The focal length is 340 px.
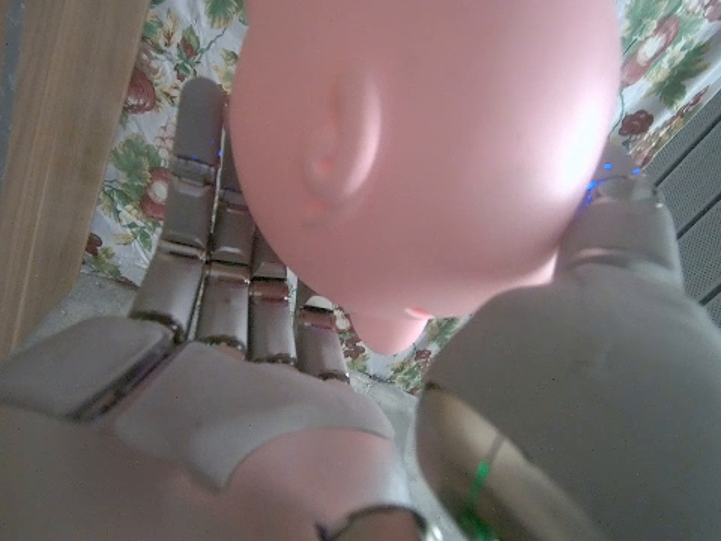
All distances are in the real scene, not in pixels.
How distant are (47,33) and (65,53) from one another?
0.035 m

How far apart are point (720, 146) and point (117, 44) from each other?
1.677m

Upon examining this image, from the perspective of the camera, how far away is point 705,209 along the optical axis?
1192 millimetres

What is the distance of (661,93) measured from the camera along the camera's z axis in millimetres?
633

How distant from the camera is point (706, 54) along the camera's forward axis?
61.0cm

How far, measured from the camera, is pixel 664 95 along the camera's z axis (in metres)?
0.632

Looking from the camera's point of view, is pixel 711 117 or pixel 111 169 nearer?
pixel 111 169

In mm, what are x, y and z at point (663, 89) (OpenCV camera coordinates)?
(508, -282, 632)

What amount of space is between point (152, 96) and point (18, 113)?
0.814 feet

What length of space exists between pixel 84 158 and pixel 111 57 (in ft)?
0.422

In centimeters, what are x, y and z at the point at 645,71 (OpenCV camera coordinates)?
(46.6, -30.3, 61.5)

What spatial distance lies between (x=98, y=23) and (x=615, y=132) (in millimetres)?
803

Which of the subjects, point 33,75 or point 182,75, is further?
point 182,75

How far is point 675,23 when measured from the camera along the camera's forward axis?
58.4cm

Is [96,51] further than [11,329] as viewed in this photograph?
No

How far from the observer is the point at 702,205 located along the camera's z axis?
1200 mm

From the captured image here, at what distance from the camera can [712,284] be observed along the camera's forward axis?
3.635 feet

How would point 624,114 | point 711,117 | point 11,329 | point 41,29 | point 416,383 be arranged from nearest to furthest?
point 41,29
point 11,329
point 624,114
point 416,383
point 711,117

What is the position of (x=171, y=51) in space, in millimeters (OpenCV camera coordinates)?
(-279, -296, 481)

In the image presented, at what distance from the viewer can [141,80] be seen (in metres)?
0.489

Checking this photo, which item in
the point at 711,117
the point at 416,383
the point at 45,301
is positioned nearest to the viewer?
the point at 45,301

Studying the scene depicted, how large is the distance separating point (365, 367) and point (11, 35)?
795mm

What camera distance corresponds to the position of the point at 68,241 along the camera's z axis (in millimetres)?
488
